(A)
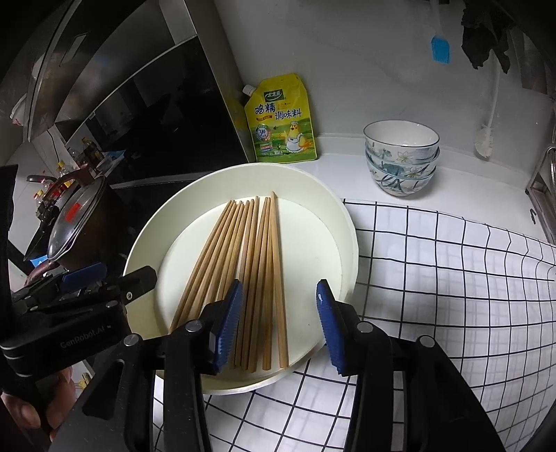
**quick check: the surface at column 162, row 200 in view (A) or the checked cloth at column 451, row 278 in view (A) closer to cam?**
checked cloth at column 451, row 278 in view (A)

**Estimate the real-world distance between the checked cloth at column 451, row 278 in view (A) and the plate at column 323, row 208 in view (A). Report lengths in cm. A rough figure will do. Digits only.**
20

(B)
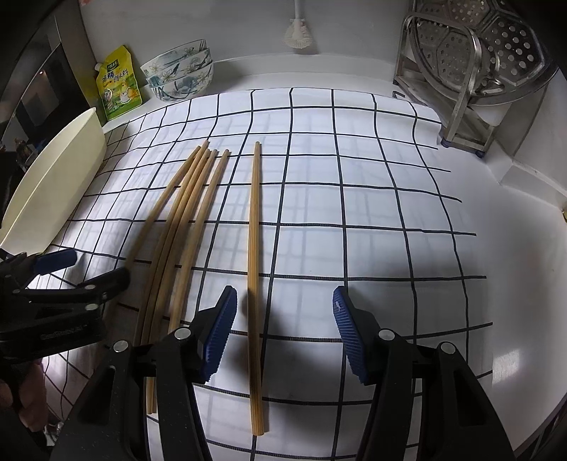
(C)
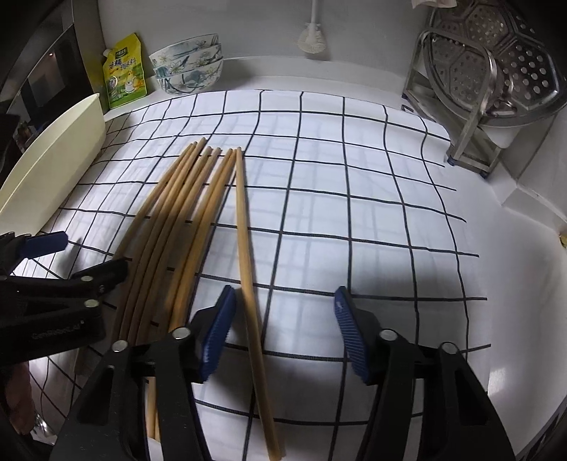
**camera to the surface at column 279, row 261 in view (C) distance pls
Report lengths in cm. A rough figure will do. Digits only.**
14

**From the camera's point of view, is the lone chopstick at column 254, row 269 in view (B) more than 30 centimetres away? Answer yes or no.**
no

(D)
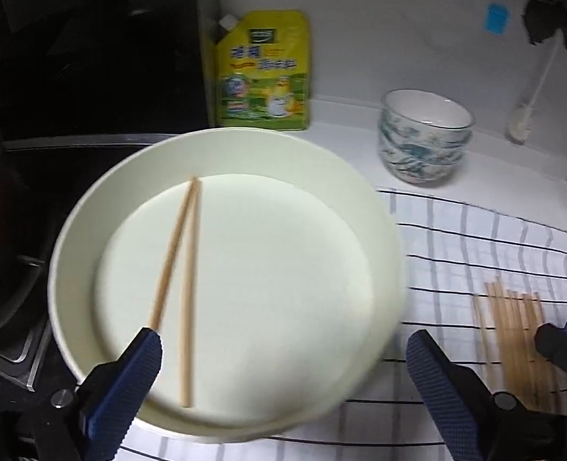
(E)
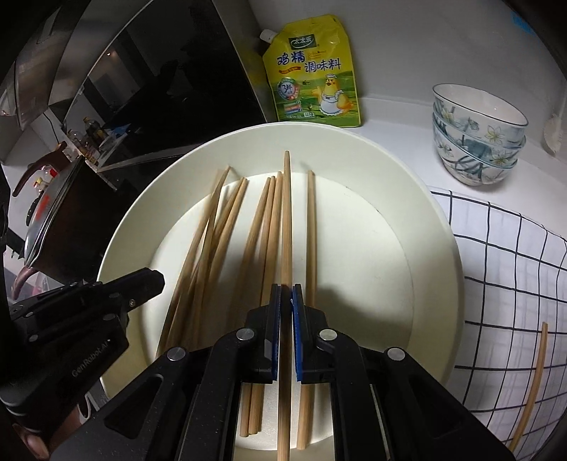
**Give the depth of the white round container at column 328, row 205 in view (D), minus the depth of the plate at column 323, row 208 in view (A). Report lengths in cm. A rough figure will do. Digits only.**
8

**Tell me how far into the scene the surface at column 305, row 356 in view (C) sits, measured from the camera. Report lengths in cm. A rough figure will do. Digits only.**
11

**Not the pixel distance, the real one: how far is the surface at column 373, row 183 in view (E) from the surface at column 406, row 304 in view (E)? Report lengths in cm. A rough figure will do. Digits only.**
10

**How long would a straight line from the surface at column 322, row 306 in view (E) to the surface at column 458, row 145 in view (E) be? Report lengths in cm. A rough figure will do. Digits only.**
20

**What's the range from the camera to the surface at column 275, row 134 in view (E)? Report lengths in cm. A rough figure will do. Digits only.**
19

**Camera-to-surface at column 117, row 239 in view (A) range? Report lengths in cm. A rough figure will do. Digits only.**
29

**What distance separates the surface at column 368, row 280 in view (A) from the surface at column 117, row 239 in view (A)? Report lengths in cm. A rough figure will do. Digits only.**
39

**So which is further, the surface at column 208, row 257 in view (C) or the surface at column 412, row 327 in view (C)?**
surface at column 208, row 257 in view (C)

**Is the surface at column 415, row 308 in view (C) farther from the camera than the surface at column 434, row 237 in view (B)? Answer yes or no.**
no

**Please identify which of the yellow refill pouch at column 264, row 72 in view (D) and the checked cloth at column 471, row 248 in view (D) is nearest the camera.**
checked cloth

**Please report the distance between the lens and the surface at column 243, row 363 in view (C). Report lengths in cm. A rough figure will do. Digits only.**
11

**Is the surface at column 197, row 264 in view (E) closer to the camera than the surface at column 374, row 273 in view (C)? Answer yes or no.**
no

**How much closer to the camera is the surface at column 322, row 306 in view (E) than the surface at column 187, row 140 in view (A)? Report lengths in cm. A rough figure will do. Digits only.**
23

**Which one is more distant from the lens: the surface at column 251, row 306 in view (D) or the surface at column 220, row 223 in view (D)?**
surface at column 220, row 223 in view (D)

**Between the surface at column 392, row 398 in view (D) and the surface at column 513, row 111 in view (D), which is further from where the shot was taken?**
surface at column 513, row 111 in view (D)

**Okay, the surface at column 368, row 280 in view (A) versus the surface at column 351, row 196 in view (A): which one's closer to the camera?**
surface at column 368, row 280 in view (A)

